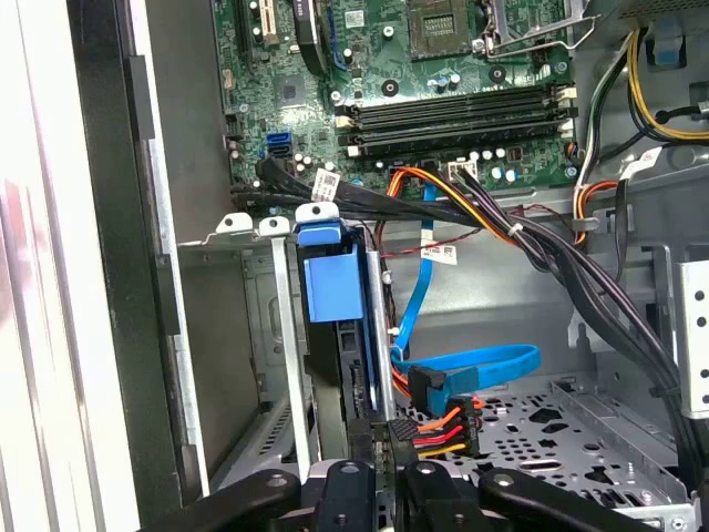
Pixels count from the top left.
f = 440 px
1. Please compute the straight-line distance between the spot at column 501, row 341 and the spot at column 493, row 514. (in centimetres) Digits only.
24.2
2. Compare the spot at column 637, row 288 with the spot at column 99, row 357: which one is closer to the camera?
spot at column 637, row 288
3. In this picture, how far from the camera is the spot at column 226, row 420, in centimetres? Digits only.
25.1
